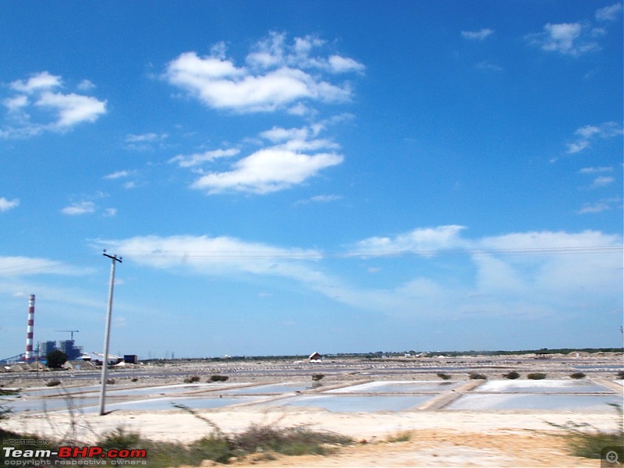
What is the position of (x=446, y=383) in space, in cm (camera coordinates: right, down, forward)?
(923, 1025, 3734)

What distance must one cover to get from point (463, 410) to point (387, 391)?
485 inches

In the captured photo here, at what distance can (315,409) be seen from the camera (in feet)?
69.7

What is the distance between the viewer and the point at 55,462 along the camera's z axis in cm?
942

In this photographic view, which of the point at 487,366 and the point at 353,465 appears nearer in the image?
the point at 353,465

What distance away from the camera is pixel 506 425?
49.4 feet

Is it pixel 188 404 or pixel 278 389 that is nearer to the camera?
pixel 188 404

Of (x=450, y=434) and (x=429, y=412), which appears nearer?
(x=450, y=434)

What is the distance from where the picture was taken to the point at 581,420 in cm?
1572

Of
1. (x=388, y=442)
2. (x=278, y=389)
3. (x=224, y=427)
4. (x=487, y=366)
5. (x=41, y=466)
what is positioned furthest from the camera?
(x=487, y=366)

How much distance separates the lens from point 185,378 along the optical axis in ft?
171

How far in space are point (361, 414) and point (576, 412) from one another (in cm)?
716

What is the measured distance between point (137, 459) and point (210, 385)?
32.9 m

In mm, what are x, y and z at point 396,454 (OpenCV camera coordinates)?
(1616, 4208, 10398)

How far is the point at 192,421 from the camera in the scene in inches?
735

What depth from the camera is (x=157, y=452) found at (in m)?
10.7

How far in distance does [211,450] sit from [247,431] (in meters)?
1.67

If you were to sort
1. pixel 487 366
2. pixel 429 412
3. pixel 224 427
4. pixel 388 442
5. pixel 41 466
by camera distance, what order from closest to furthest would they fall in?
1. pixel 41 466
2. pixel 388 442
3. pixel 224 427
4. pixel 429 412
5. pixel 487 366

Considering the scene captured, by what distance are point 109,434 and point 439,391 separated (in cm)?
2171

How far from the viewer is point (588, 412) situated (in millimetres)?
18062

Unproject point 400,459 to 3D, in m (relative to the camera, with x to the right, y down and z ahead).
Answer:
(1.58, 4.04, 9.74)

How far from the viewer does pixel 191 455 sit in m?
10.5

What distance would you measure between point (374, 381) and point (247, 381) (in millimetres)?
12056
